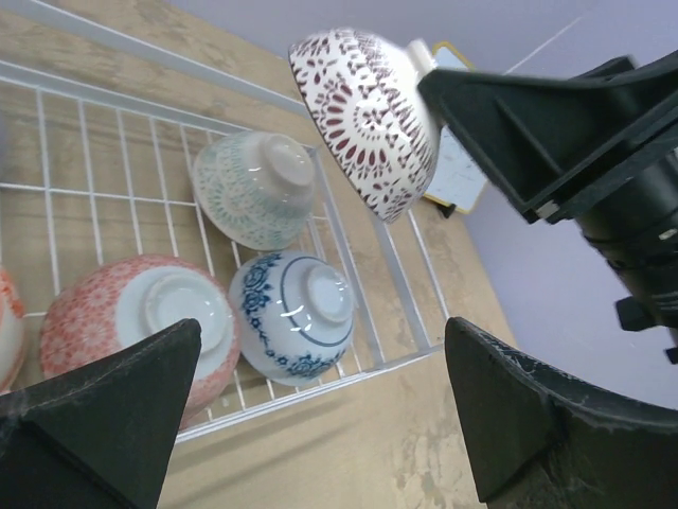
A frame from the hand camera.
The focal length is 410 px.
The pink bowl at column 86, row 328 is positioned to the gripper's left.
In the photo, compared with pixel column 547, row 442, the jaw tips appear higher.
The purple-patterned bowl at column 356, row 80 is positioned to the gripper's right.
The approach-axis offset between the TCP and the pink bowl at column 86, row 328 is 1.4 inches.
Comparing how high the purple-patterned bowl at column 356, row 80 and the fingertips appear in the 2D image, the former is higher.
